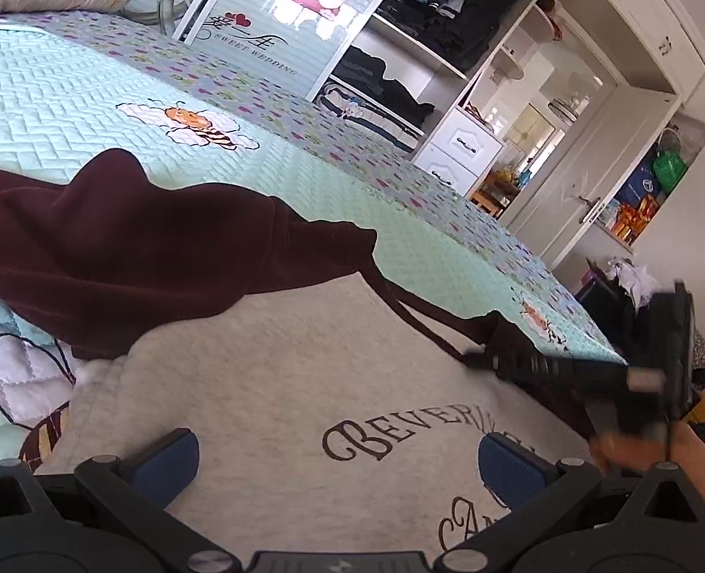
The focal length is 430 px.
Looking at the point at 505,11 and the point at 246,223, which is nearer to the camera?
the point at 246,223

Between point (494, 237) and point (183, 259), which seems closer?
point (183, 259)

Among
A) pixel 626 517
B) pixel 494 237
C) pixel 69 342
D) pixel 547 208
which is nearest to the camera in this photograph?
pixel 626 517

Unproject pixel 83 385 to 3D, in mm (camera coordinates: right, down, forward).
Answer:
(-96, 33, 131)

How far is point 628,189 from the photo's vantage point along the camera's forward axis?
2435mm

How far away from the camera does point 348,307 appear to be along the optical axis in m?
0.269

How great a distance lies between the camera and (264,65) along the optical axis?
1.918 metres

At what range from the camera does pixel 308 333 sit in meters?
0.222

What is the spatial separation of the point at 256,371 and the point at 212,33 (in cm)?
215.0

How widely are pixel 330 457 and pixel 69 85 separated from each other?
445mm

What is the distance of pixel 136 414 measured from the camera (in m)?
0.129

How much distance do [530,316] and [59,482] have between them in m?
0.649

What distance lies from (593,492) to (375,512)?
99 millimetres

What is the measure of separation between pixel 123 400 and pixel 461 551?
120 mm

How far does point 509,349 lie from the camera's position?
37.7 cm

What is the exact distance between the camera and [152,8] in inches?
64.89

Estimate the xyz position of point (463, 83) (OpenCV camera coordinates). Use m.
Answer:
(0.609, -1.126, 2.153)

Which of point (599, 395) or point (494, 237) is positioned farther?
point (494, 237)

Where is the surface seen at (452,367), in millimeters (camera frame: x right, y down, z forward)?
(71, 57, 299)

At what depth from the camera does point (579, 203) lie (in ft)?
8.603

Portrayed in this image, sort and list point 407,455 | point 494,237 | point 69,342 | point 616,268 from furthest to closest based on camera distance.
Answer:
point 616,268, point 494,237, point 407,455, point 69,342

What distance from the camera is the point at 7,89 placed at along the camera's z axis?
0.267 metres

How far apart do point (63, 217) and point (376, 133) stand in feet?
7.279
